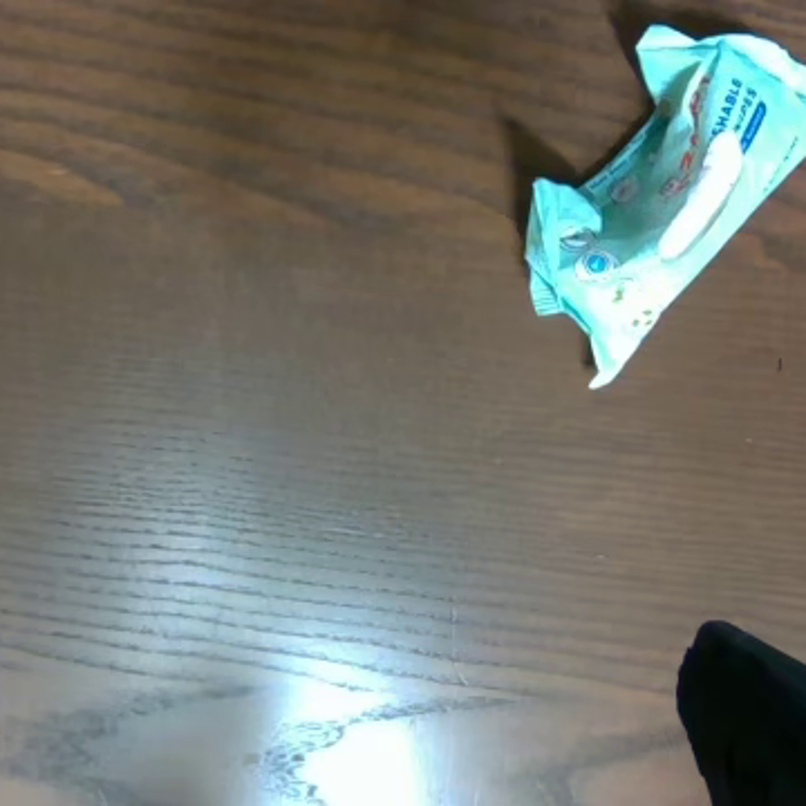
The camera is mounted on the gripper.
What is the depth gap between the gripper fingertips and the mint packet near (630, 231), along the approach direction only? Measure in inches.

Approximately 6.6 inches.

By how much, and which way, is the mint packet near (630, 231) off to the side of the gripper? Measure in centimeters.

Right: 9.8 centimeters.

